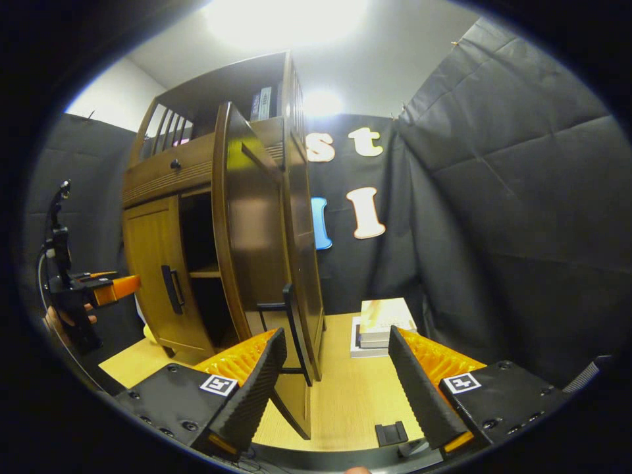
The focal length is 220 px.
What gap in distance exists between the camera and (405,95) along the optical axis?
3.561 feet

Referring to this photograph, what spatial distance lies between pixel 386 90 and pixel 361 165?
0.737 m

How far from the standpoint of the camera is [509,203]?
1.409 ft

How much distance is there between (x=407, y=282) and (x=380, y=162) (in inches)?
33.28

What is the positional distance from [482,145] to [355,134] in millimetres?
932

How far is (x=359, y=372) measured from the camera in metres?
0.501

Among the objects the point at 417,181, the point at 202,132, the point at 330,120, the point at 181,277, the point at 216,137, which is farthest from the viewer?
the point at 330,120

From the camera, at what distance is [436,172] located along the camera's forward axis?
0.859 meters

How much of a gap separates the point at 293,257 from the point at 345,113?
1422mm

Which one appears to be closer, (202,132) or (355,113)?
(202,132)

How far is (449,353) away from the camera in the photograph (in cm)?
8.4

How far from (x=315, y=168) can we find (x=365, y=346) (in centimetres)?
107.5

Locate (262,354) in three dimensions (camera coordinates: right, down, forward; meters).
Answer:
(-0.033, 0.077, 0.103)

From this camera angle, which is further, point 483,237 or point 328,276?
point 328,276

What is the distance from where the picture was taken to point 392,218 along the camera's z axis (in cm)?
118.3

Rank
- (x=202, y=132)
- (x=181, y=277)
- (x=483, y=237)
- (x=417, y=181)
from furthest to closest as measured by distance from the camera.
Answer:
(x=417, y=181) > (x=202, y=132) > (x=483, y=237) > (x=181, y=277)

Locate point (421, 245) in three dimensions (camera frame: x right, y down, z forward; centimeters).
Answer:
(56.7, 5.3, 104.0)

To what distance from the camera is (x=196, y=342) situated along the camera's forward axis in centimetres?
48.7

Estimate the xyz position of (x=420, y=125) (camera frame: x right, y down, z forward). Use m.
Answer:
(0.555, -0.710, 0.917)

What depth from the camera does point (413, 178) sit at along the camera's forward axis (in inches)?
44.08

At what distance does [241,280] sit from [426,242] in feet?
3.478

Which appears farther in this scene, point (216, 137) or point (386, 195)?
point (386, 195)

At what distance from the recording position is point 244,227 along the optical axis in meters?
0.182
